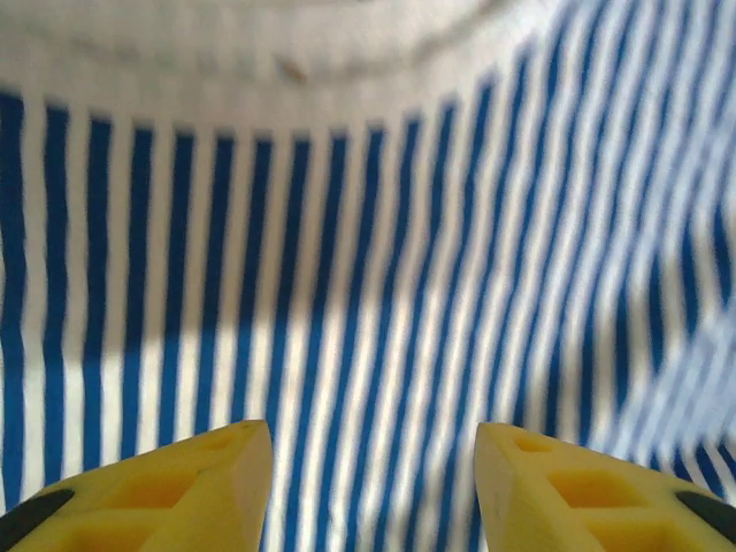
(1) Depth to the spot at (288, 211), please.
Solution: about 12.1 cm
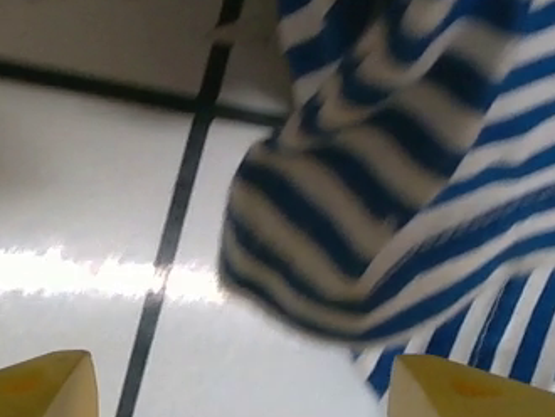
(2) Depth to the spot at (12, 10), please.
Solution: about 10.5 cm
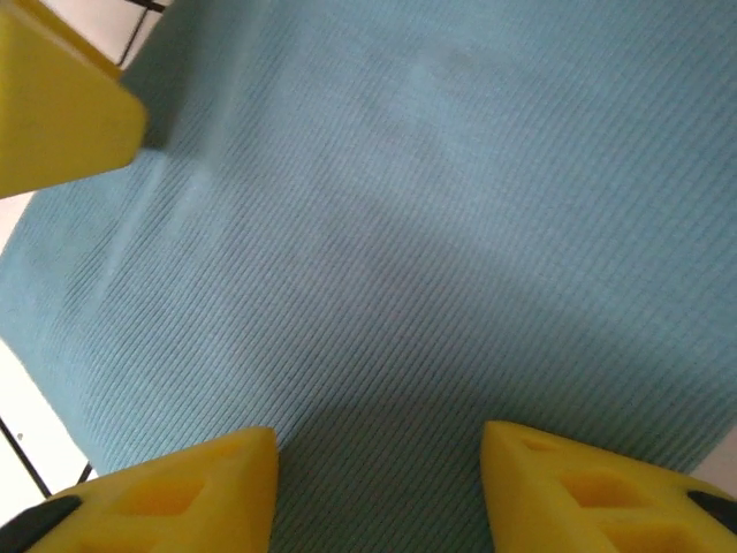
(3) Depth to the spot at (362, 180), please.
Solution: about 11.0 cm
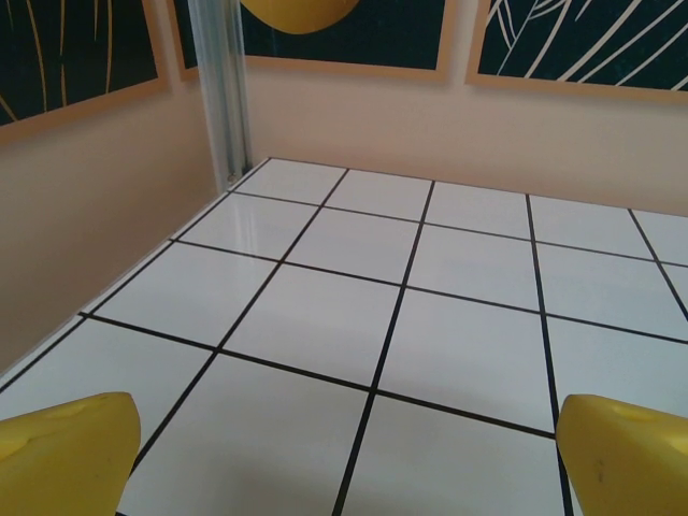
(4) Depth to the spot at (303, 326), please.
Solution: about 28.2 cm
